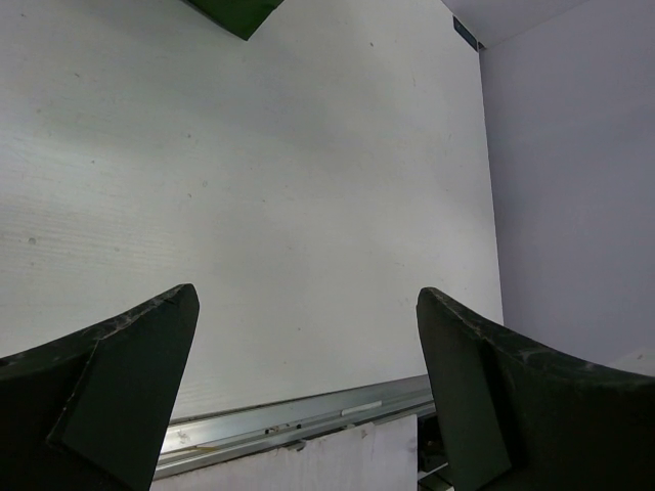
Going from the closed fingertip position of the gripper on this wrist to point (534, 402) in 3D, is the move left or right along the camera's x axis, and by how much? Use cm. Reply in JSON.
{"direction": "right", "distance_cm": 4.1}

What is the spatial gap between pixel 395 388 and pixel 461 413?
0.449 m

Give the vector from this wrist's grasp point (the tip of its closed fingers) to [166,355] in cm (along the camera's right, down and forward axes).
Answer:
(-4.1, 1.5, -2.9)

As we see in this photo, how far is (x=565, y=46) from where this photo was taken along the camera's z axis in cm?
81.2

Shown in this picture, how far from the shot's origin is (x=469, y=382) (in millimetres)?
96

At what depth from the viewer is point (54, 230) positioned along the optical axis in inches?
11.08

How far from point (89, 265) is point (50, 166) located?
0.248ft

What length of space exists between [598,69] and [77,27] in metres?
0.878

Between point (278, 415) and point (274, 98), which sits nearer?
point (278, 415)

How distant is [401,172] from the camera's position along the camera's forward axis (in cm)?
60.2

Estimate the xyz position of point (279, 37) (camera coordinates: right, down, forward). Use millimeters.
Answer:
(-46, -245, 460)

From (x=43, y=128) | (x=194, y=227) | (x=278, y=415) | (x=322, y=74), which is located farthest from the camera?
(x=322, y=74)

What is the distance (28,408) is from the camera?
0.065m

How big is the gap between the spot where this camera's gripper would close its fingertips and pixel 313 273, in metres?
0.300

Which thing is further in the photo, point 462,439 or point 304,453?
point 304,453

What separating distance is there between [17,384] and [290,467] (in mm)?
378

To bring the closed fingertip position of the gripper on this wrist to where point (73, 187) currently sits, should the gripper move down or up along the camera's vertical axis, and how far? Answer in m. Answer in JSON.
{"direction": "up", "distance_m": 0.062}

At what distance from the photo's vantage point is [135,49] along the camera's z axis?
0.339 metres

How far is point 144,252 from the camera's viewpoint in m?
0.323

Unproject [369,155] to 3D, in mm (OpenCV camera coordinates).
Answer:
(69, -128, 552)

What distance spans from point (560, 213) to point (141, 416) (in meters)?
0.866

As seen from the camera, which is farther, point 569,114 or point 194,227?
point 569,114

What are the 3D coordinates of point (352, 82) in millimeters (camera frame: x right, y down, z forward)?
(45, -228, 547)

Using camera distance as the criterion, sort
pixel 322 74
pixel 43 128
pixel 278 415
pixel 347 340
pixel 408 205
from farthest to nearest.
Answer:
pixel 408 205 > pixel 322 74 > pixel 347 340 > pixel 278 415 > pixel 43 128

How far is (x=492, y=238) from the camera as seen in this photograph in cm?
80.3

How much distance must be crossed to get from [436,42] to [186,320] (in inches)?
30.64

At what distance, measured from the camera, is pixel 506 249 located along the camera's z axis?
849 millimetres
